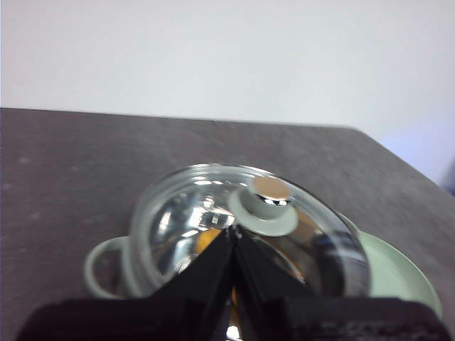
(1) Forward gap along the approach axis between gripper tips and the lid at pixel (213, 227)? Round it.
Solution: Still 22 centimeters.
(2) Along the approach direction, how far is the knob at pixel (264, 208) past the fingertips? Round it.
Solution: Approx. 14 centimeters.
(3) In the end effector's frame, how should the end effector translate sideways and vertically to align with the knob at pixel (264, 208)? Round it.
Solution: Move 3 centimeters right and 6 centimeters down.
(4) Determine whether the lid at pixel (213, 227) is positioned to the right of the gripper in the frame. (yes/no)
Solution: No.
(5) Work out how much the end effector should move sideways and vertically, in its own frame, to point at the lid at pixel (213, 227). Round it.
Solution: Shift 2 centimeters left and 13 centimeters down.
